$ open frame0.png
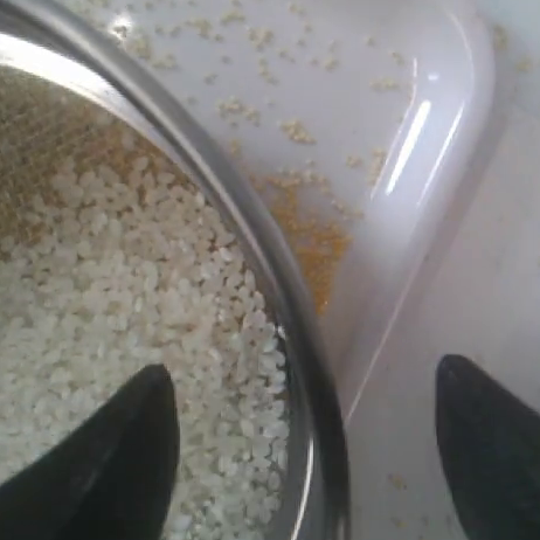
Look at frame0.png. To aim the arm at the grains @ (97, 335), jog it 52 mm to the left and 1 mm up.
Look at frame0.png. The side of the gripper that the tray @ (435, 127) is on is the right.
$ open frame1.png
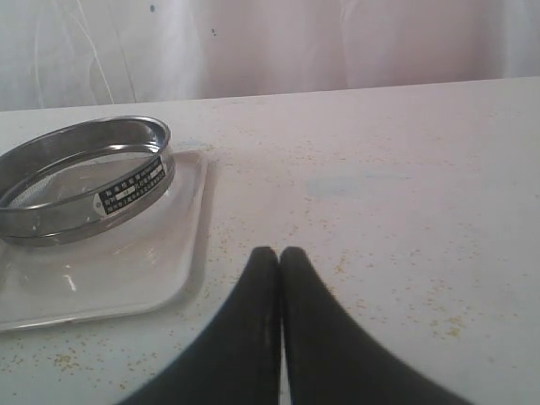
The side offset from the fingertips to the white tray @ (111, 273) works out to 140 mm to the left.
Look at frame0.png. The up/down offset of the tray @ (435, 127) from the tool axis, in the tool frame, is 53 mm up.
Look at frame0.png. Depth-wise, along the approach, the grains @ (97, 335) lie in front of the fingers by 33 mm.
